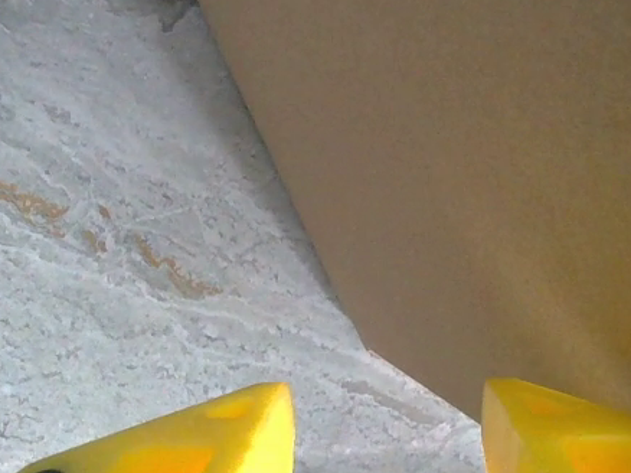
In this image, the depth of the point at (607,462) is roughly 6.8 centimeters.
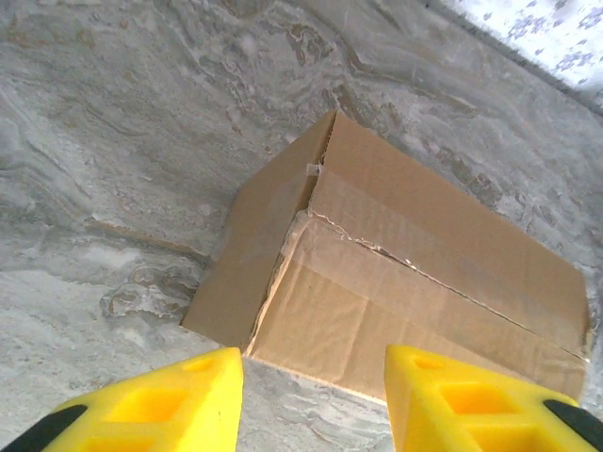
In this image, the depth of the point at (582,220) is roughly 58.2 centimeters.
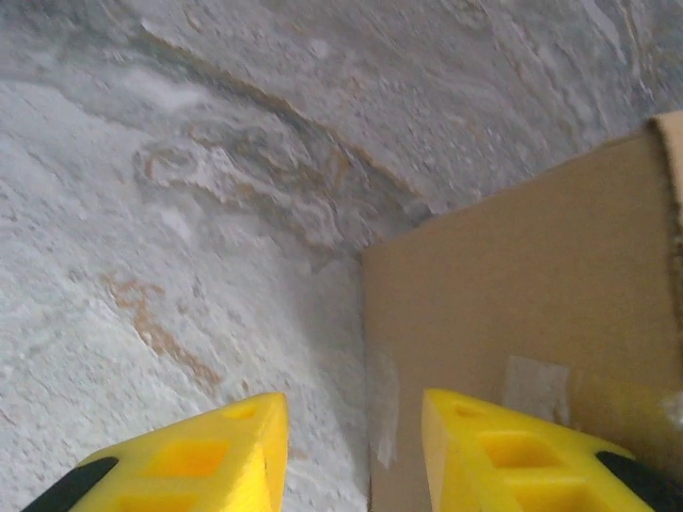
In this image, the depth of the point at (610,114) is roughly 25.4 centimeters.
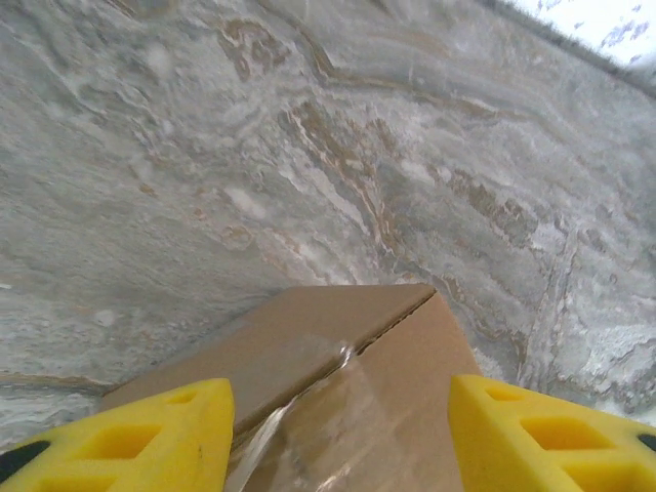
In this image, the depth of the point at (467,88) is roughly 39.6 centimeters.
